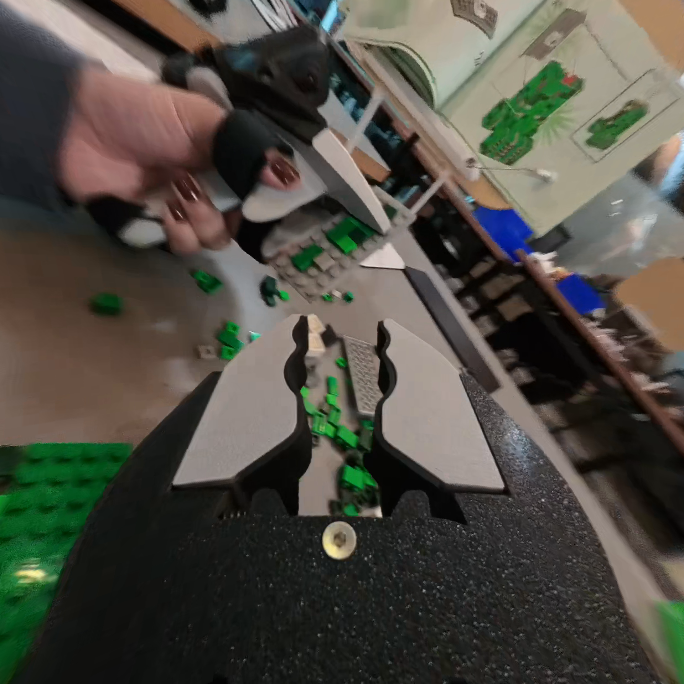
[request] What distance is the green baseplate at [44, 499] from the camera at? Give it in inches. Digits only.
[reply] 4.0
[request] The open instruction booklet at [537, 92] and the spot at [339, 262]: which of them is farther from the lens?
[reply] open instruction booklet at [537, 92]
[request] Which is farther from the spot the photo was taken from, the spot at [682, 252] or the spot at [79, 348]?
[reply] spot at [682, 252]
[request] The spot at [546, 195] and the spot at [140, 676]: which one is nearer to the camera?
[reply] spot at [140, 676]
